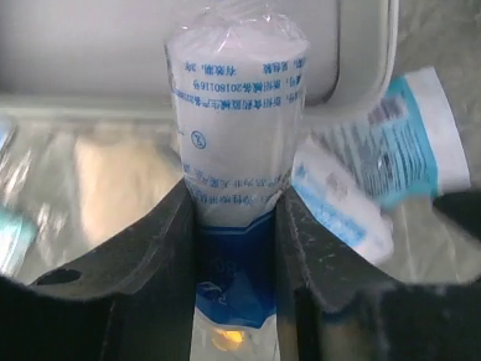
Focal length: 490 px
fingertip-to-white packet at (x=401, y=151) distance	0.223 m
